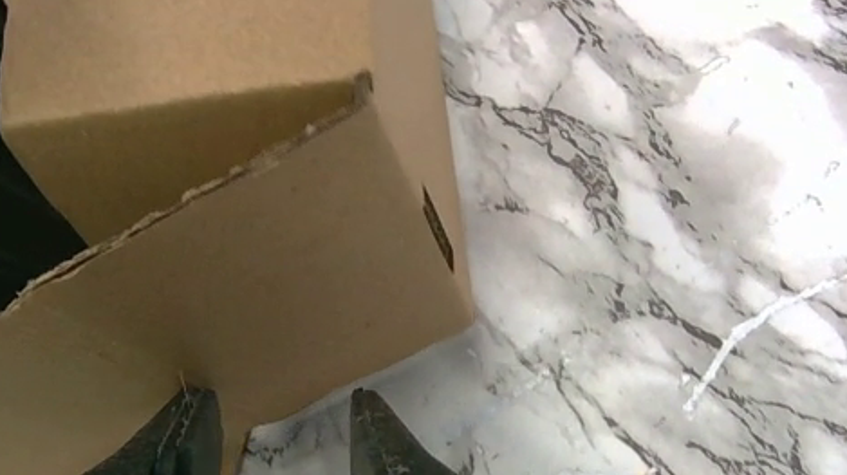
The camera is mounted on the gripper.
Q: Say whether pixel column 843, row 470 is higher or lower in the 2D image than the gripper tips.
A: Lower
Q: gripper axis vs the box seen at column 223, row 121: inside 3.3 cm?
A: No
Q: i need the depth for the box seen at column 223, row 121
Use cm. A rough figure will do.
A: Around 10 cm
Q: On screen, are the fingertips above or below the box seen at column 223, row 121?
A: Below
